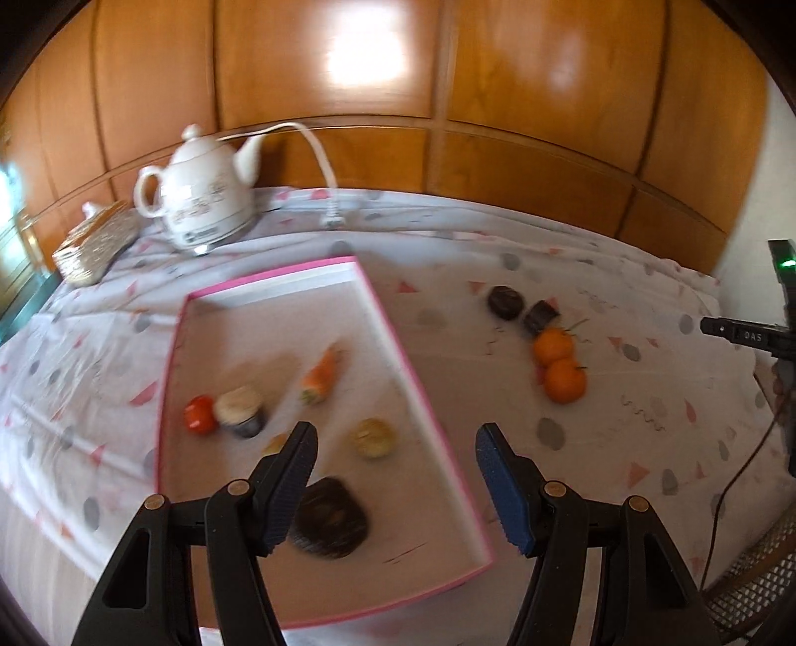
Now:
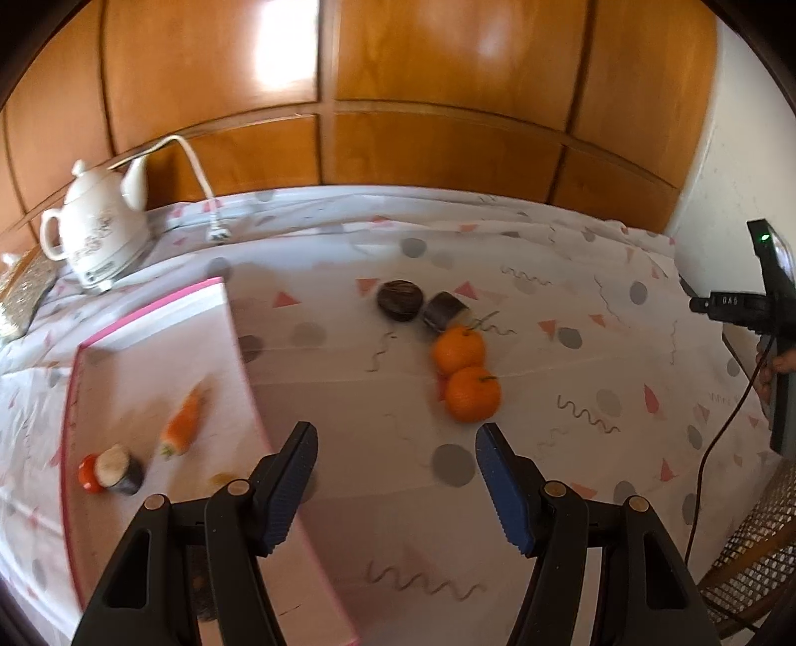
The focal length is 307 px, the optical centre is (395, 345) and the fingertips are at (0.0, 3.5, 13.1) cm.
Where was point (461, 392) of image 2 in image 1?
[559, 377]
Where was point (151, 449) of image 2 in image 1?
[277, 397]
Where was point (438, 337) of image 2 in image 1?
[537, 335]
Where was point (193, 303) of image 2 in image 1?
[324, 275]
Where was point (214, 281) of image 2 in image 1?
[347, 259]
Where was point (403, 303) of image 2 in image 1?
[509, 304]
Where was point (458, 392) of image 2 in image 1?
[557, 377]
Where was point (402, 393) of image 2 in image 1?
[512, 375]
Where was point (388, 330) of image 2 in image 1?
[497, 325]
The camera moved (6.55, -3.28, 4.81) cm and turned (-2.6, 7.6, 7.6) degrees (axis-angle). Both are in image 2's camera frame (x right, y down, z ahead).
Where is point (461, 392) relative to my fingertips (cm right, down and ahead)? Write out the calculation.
Same point in image 1: (559, 377)
Lens distortion: too large to triangulate
Estimated depth ~ 20.2 cm
Right of the camera = (x - centre x) * depth / focal length = (461 - 395) * 20.2 / 307 = 4.3 cm
Down from the camera = (y - centre y) * depth / focal length = (392 - 345) * 20.2 / 307 = 3.1 cm
Offset = (right, down, depth) - fingertips = (4.3, 3.1, 20.2) - (0.0, 3.5, 13.1) = (4.3, -0.4, 7.1) cm
Between the fingers? no
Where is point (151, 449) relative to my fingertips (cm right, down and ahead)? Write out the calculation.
Same point in image 1: (277, 397)
Lens distortion: too large to triangulate
Estimated depth ~ 16.3 cm
Right of the camera ~ -18.1 cm
Down from the camera ~ 7.7 cm
Offset = (right, down, depth) - fingertips = (-18.1, 7.7, 16.3) - (0.0, 3.5, 13.1) = (-18.1, 4.2, 3.2) cm
Between the fingers? no
